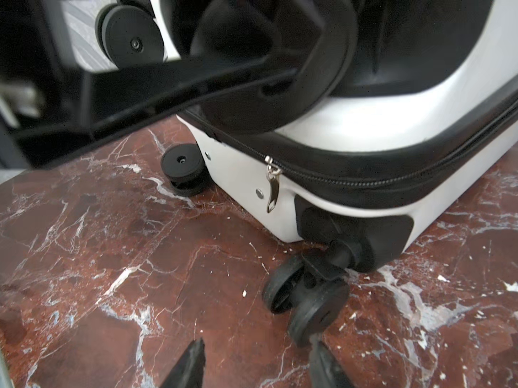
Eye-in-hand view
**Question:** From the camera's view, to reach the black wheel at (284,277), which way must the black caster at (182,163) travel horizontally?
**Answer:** right

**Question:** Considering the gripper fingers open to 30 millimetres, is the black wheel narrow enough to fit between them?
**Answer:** yes

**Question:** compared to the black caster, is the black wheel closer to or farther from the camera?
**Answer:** closer

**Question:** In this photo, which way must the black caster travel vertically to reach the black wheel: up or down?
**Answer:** down

